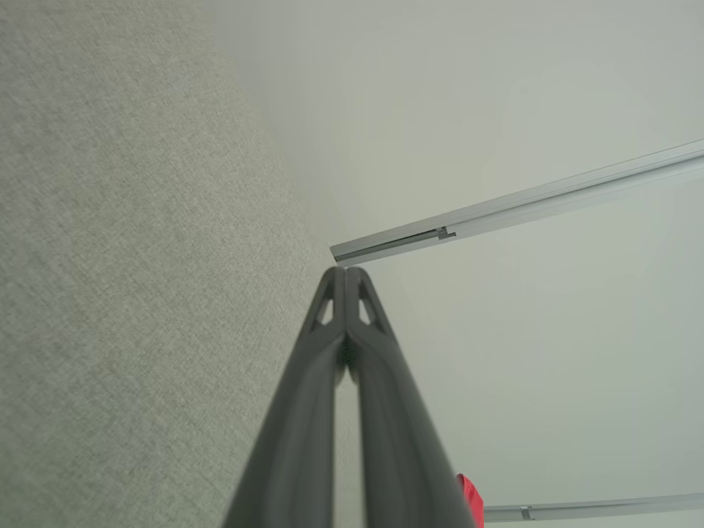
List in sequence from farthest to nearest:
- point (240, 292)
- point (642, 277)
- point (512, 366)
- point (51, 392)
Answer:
point (512, 366), point (642, 277), point (240, 292), point (51, 392)

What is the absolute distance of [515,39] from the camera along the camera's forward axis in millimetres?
544

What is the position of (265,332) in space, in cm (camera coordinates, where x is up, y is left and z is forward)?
(-5.0, 6.3, 26.2)

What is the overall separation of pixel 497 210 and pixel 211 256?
1.982 ft

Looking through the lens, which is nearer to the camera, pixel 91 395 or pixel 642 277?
pixel 91 395

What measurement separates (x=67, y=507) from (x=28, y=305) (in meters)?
0.078

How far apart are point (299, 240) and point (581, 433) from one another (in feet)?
3.286

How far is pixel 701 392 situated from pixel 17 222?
3.742ft

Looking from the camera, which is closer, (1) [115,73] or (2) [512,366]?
(1) [115,73]

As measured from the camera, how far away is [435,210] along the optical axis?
711mm

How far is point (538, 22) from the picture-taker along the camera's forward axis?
52.8 cm

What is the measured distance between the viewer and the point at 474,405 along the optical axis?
3.154 ft

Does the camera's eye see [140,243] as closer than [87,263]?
No

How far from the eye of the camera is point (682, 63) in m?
0.521

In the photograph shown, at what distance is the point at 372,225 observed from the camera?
0.751 m

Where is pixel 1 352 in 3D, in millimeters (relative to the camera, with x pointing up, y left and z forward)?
(-32, 125, 124)

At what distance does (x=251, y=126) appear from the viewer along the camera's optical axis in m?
0.330

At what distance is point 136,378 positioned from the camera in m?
0.166

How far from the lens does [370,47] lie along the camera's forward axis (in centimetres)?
58.5

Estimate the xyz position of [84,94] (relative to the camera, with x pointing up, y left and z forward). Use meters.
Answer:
(0.087, 0.137, 0.177)

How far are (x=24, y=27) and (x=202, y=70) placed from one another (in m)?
0.136

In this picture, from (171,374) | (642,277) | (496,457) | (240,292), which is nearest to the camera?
(171,374)

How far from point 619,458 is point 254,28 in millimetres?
1304
